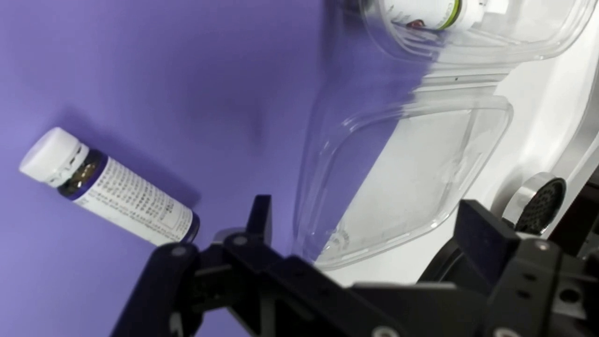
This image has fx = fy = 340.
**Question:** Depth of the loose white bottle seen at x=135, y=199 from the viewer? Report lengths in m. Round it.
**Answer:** That's 0.15 metres.

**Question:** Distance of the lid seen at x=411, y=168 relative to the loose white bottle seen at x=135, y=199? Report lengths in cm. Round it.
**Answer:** Somewhere around 21 centimetres.

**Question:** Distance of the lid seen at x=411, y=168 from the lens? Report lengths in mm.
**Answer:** That's 289 millimetres.

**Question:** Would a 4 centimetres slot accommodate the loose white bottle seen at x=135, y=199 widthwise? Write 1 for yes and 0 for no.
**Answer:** 1

